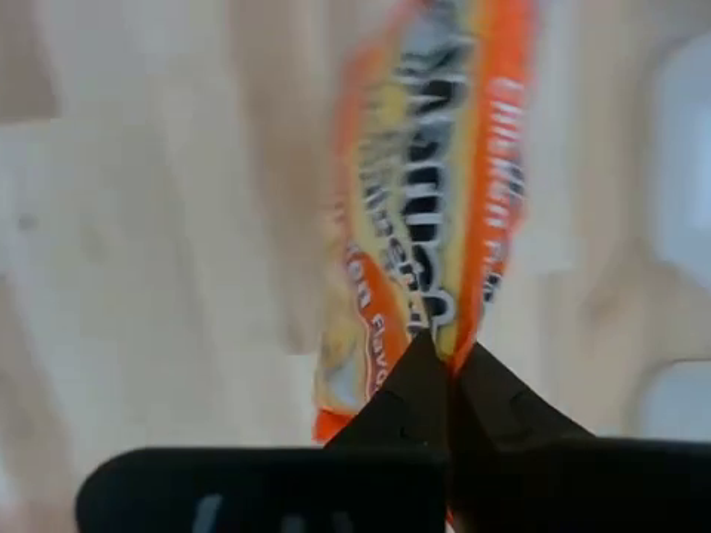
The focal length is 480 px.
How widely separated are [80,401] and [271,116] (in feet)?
0.643

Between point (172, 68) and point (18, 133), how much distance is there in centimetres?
8.2

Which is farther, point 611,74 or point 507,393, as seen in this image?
point 611,74

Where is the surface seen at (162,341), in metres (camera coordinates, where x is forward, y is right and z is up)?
(0.278, -0.109, -0.042)

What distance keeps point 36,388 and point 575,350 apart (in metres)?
0.321

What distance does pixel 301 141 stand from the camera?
0.831 ft

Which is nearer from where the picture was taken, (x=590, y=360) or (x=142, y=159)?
(x=142, y=159)

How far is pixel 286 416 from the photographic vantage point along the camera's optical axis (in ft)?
0.969

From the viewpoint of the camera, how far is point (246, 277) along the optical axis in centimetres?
27.1

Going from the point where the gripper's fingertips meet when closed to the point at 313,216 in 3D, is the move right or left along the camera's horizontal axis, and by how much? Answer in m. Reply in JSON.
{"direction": "left", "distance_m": 0.041}

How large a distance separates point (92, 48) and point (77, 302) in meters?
0.131

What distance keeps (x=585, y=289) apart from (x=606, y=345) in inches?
1.71

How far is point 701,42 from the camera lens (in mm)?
244

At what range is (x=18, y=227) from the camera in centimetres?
25.8

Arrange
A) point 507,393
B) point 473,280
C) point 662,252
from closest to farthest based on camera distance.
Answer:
point 507,393 → point 473,280 → point 662,252

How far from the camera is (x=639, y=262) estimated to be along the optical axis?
0.282 m

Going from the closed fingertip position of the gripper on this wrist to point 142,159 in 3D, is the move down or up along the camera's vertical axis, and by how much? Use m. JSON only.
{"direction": "up", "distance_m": 0.074}

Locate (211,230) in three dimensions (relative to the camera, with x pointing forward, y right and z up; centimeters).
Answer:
(26.3, -7.7, 1.9)

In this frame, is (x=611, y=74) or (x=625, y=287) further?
(x=625, y=287)

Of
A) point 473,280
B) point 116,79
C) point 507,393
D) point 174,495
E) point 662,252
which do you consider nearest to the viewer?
point 174,495

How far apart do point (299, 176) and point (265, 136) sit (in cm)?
2.6

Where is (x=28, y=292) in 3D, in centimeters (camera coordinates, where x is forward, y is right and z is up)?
(26.6, -17.4, -1.4)

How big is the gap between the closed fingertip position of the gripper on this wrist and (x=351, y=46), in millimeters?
188

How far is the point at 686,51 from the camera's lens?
24.6 centimetres

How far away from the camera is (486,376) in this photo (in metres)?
0.078

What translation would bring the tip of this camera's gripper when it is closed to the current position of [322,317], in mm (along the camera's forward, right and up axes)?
(171, -37, -10)

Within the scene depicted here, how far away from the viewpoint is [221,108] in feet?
0.812
